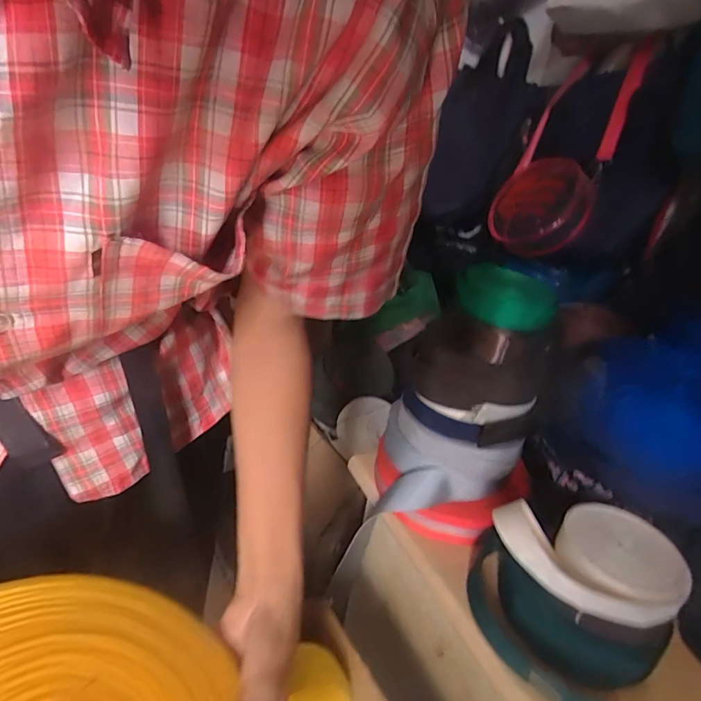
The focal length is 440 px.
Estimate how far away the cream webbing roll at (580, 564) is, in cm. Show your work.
Endpoints: (492, 517), (688, 596)
Real size ~ 16.4 cm
Size in the image = sqrt((688 - 492)**2 + (596 - 517)**2) = 211 px
Distance from the camera = focal length * real size / size in the image = 440 * 16.4 / 211 = 34.2 cm
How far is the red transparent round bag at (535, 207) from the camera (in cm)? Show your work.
Endpoints: (490, 208), (593, 208)
Real size ~ 22.4 cm
Size in the image = 593 - 490 = 103 px
Distance from the camera = focal length * real size / size in the image = 440 * 22.4 / 103 = 95.7 cm
